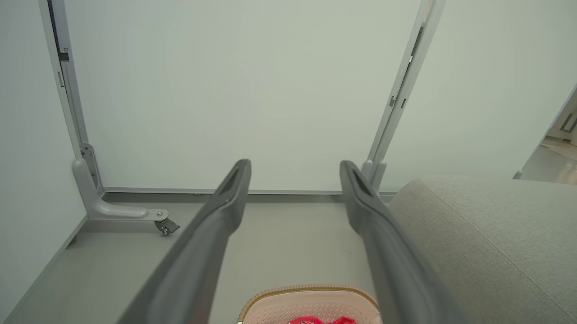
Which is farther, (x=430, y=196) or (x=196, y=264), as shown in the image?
(x=430, y=196)

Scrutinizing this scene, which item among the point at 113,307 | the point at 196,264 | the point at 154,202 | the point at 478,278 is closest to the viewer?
the point at 196,264

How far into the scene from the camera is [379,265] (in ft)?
0.22

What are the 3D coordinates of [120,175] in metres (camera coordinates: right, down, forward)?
(-0.542, 0.063, 0.696)

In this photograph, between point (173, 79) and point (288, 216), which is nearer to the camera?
point (173, 79)

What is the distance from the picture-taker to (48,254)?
452mm

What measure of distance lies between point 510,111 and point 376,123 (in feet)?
2.18

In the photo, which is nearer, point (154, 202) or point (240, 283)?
point (240, 283)

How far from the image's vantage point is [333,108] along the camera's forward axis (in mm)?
748

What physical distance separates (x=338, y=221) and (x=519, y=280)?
1.844 feet

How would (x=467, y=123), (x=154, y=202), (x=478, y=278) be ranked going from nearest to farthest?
(x=478, y=278)
(x=154, y=202)
(x=467, y=123)

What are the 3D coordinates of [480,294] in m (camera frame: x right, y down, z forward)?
(0.351, 0.255, 0.384)

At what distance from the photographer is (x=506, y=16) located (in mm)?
715

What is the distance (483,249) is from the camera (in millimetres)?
410

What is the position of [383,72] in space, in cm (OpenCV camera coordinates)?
(31.6, -27.7, 72.8)

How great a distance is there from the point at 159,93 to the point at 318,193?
2.150ft

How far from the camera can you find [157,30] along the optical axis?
21.38 inches

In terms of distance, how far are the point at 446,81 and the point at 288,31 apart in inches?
23.99

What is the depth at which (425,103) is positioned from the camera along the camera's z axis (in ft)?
2.67

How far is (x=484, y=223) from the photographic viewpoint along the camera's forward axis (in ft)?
1.45

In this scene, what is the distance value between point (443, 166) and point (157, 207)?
3.926 ft

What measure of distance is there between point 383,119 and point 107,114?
34.90 inches

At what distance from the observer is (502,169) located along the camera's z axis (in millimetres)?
1095
